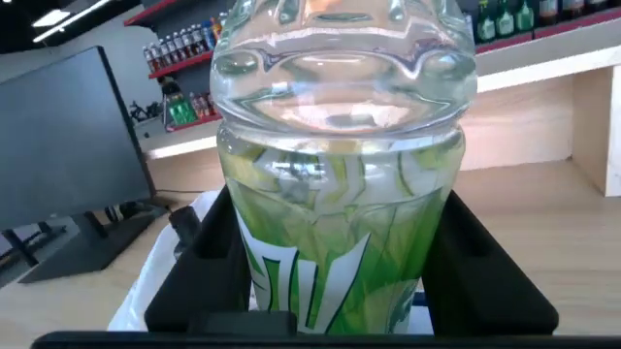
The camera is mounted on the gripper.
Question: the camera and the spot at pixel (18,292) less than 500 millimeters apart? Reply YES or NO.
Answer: NO

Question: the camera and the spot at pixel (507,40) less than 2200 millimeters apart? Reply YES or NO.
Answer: YES

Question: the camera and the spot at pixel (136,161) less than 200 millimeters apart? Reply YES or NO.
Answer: NO

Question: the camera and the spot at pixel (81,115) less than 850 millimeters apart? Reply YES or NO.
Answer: YES

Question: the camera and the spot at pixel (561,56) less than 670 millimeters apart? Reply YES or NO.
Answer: YES

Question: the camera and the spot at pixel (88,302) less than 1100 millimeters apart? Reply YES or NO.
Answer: YES

